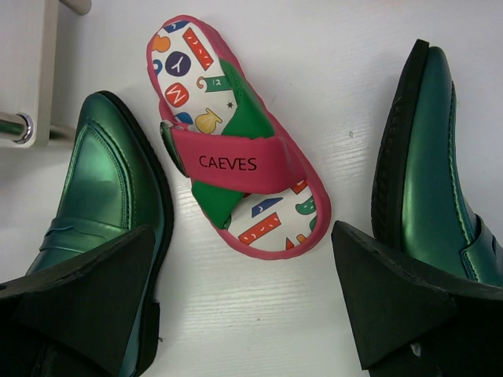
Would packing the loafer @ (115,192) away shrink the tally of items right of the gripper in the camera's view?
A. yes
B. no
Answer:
B.
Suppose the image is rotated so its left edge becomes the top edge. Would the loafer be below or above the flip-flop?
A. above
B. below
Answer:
A.
